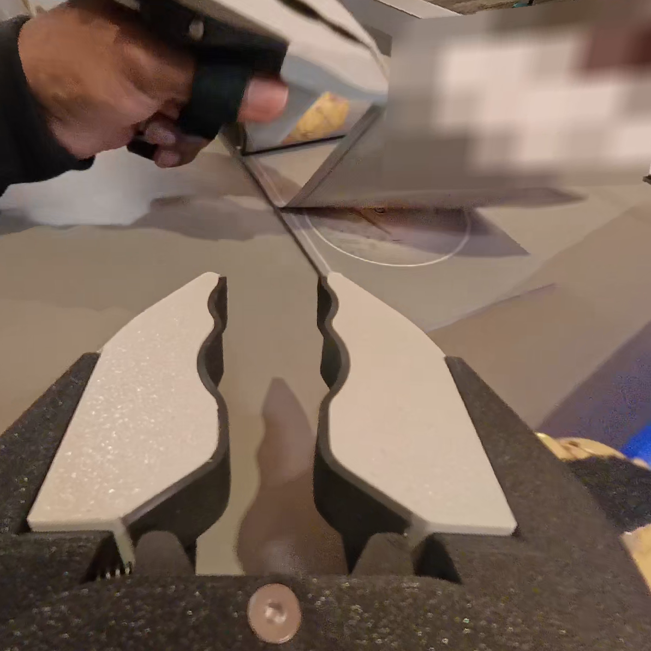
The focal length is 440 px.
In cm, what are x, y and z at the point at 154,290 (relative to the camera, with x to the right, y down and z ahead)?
(-9.5, -1.9, 22.8)

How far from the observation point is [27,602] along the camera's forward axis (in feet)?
0.166

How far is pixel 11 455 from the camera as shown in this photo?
2.60 inches

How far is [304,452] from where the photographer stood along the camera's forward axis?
185 millimetres

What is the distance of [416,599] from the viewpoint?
5.4cm

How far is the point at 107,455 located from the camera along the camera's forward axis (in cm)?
6.8

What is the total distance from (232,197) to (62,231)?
0.358 feet

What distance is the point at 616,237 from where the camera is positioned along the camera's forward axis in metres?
0.308

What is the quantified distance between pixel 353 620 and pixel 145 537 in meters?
0.029

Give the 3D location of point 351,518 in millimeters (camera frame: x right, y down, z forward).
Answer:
(3, 31, 74)

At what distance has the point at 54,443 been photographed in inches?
2.71

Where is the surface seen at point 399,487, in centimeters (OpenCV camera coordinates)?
(1.1, 2.5, 7.1)

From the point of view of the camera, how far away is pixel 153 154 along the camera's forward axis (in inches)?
10.02

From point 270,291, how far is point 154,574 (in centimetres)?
19.2

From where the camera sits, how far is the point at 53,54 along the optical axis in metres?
0.186
